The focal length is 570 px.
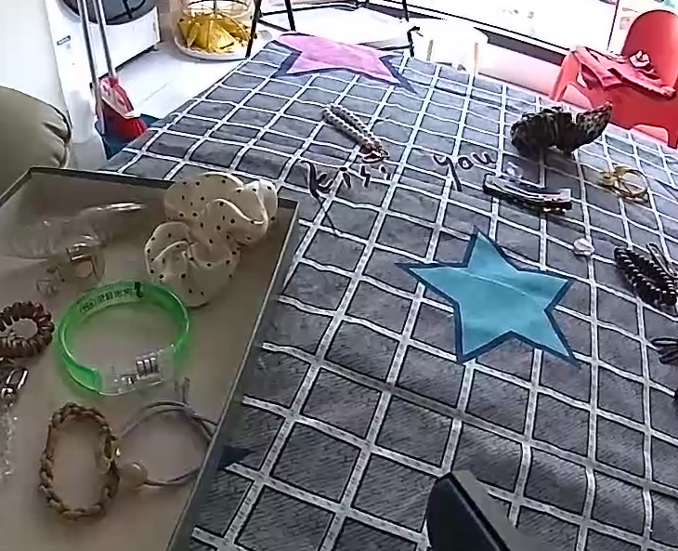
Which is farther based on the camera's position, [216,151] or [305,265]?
[216,151]

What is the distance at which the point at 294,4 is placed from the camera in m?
1.676

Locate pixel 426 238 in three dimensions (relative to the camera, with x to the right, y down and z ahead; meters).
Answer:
(0.066, -0.027, 0.421)

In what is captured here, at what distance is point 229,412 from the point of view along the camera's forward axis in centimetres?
25.7

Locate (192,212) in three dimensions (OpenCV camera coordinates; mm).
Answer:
(-91, -40, 351)

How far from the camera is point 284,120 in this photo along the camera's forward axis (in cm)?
53.0

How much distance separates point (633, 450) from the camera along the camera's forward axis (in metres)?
0.304

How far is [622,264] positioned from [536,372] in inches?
6.06

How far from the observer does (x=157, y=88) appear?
1793 millimetres

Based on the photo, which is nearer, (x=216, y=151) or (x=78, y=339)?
(x=78, y=339)

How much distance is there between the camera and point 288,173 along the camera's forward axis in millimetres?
458

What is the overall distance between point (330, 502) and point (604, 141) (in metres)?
0.537

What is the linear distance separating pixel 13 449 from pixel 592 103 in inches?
69.39

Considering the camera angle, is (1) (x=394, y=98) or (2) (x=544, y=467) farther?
(1) (x=394, y=98)

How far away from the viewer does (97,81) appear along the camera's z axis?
128.3 cm

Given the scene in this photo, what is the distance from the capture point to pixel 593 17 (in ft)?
6.344

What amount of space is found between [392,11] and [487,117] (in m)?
1.475
